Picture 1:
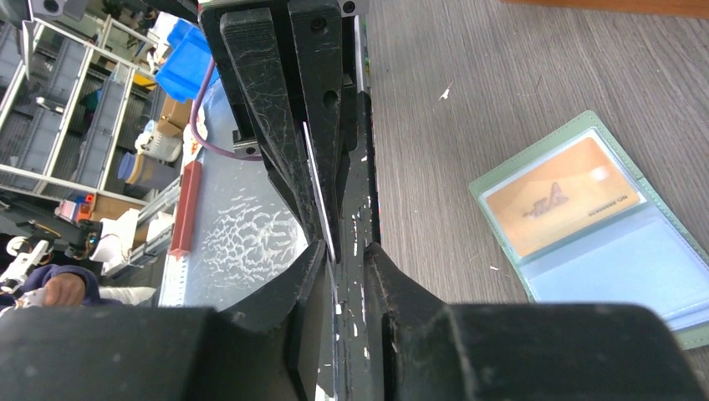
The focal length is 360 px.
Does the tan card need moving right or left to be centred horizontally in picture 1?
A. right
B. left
B
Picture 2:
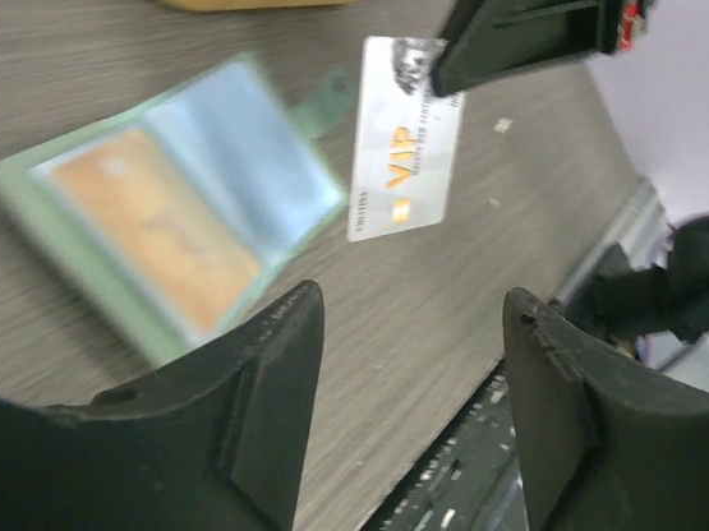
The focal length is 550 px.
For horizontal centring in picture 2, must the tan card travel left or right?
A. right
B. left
A
